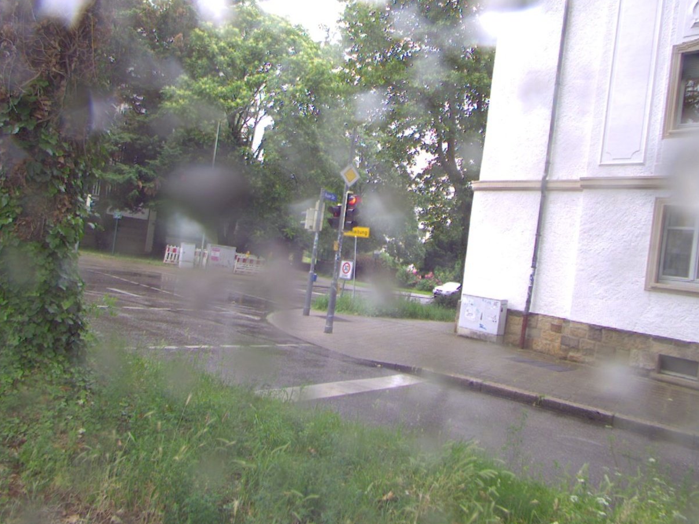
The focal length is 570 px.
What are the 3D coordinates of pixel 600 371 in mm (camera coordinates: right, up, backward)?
(5073, -2132, -11709)

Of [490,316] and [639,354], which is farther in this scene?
[490,316]

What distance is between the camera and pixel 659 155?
1161 cm

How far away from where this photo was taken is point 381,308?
1799 cm

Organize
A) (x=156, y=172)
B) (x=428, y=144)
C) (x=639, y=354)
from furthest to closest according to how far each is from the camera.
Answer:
(x=156, y=172) > (x=428, y=144) > (x=639, y=354)

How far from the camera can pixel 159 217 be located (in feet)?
126

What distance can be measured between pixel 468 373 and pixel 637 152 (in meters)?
6.12

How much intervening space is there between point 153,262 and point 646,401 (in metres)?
27.2

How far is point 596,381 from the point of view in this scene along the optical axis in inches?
408

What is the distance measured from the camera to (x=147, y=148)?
33.3 metres

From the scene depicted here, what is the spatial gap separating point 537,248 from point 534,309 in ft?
4.47

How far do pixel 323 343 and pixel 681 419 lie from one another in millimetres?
6304

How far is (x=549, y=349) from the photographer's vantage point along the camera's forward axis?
1316 centimetres

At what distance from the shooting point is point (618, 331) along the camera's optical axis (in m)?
11.8

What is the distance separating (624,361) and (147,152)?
28.6m

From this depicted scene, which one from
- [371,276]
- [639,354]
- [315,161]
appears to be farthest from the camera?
[371,276]

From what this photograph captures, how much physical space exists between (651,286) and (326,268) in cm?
4650

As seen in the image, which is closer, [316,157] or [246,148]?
[246,148]

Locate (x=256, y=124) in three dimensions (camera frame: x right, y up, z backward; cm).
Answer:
(-605, 857, -3684)

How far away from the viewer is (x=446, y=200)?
2162cm

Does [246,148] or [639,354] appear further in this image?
[246,148]

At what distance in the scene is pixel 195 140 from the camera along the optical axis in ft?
108

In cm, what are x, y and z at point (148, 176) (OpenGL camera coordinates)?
(-1129, 463, -3169)
